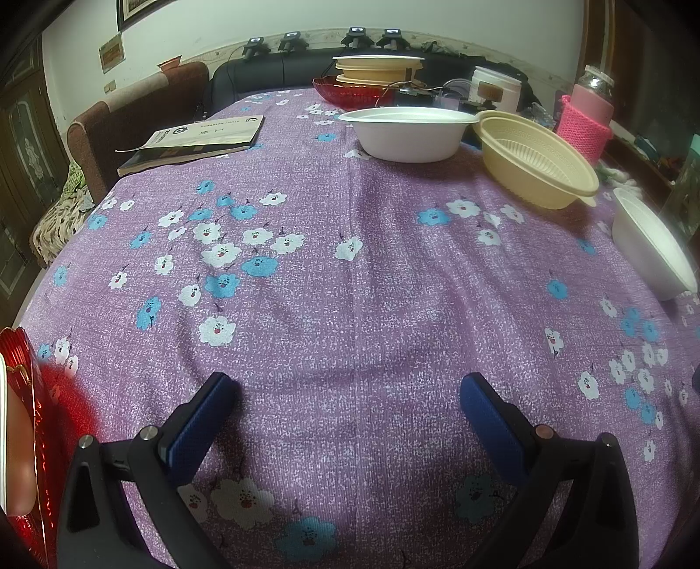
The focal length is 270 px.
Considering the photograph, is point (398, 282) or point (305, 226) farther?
point (305, 226)

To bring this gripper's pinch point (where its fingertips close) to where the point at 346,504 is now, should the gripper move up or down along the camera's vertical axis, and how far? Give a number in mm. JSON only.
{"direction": "down", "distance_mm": 41}

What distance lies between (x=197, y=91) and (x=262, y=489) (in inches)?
70.31

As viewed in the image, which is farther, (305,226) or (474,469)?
(305,226)

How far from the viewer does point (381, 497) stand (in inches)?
3.09

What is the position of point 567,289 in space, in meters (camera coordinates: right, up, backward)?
(0.149, 0.004, -0.139)

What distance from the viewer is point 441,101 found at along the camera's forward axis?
10.58 inches

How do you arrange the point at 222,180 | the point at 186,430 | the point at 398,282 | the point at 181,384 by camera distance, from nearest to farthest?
1. the point at 186,430
2. the point at 181,384
3. the point at 398,282
4. the point at 222,180

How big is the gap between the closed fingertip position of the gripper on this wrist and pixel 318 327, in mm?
25

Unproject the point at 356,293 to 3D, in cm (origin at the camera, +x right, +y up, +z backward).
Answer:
(0.4, 0.1, -13.5)

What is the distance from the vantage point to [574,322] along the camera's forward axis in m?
0.12

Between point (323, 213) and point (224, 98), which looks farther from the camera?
point (224, 98)

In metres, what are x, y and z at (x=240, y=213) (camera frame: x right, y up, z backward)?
(-0.078, 0.059, -0.178)

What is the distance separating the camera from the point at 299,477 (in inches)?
3.27

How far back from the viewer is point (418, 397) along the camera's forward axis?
103 millimetres

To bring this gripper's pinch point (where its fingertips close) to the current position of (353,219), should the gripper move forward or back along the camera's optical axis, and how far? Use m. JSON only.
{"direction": "forward", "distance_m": 0.039}

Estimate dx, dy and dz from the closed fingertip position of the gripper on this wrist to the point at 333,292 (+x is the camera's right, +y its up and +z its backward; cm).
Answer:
(-0.7, 3.6, -0.5)

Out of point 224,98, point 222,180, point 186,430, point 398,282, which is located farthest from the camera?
point 224,98

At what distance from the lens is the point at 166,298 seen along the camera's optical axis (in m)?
0.13

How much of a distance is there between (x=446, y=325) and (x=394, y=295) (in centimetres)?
3.0

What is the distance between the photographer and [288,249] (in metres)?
0.15

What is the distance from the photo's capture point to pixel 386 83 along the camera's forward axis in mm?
291

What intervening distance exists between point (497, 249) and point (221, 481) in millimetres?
197

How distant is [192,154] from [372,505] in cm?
34.9

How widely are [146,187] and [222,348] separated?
0.23m

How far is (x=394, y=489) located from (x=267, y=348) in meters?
0.08

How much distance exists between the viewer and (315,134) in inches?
10.60
